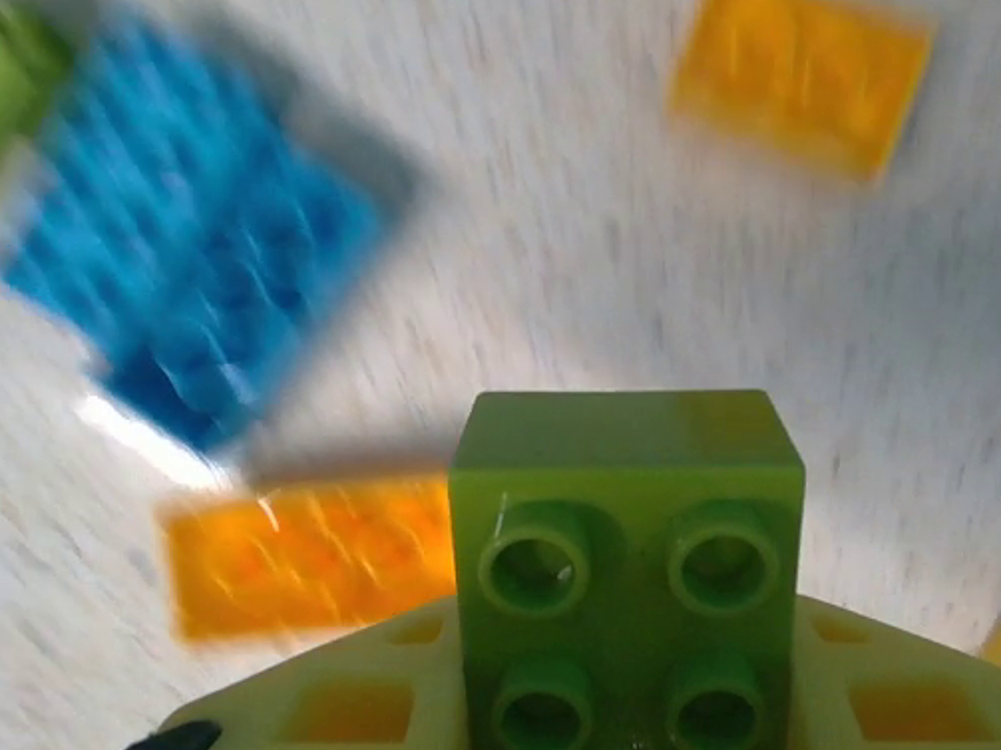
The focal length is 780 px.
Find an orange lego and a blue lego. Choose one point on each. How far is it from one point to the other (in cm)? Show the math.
Orange lego: at (799, 62), depth: about 15.8 cm
Blue lego: at (188, 239), depth: about 16.1 cm
Difference in the image plane: about 13.1 cm
Depth difference = 16.1 - 15.8 = 0.3 cm
Straight-line distance = sqrt(difference in the image plane^2 + depth difference^2) = sqrt(13.1^2 + 0.3^2) = 13.1 cm
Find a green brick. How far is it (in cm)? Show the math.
Position in the image: (625, 524)
Opposite edges: (460, 604), (793, 604)
Span in pixels = 793 - 460 = 333 px
True span: about 2.9 cm
Depth = focal length * true span / span in pixels = 780 * 2.9 / 333 = 6.8 cm
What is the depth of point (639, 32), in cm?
17.7
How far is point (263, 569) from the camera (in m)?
0.166
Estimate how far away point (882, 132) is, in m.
0.158
